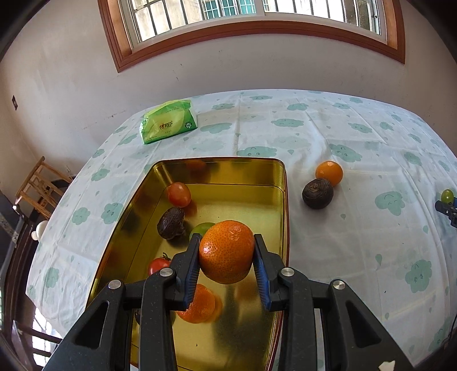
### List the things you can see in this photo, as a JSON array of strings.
["black gripper fingers", "round orange fruit", "dark-rimmed box", "dark round fruits", "small orange fruit", "green packet", "table with patterned cover", "wooden chair", "wood-framed window"]

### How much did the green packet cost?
The photo doesn't show what it cost, so I can't tell.

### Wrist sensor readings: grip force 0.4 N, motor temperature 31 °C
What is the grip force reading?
0.4 N

### How far off is the tangerine near (227,251) from whoever took this picture? Answer in a sentence.
The depth of the tangerine near (227,251) is 9.3 cm.

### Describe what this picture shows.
A black gripper holds a round orange fruit over a box with several fruit-like items in it, on a table with a pale patterned cover near a wood-framed window.

### The orange-red tomato near (179,194) width? Answer in a sentence.
The width across the orange-red tomato near (179,194) works out to 3.1 cm.

